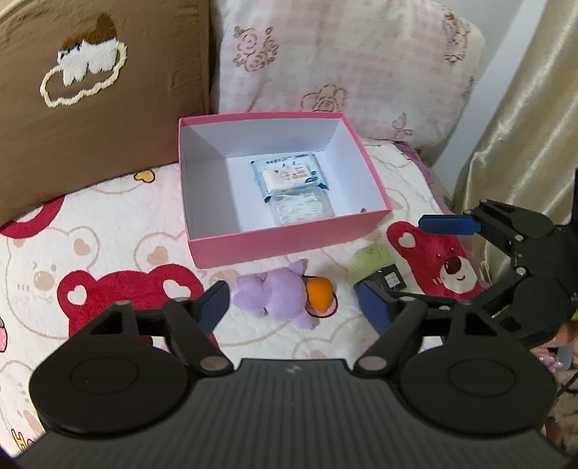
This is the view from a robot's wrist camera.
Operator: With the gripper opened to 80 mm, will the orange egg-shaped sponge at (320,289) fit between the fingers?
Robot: yes
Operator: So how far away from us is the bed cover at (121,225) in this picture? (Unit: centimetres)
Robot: about 36.6 cm
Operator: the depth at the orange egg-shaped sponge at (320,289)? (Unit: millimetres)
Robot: about 372 mm
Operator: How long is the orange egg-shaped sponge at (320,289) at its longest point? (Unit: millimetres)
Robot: about 53 mm
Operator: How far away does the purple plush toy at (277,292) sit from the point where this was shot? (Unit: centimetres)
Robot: about 35.2 cm
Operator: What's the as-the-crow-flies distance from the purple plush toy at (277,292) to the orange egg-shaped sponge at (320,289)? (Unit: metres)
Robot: about 0.062 m
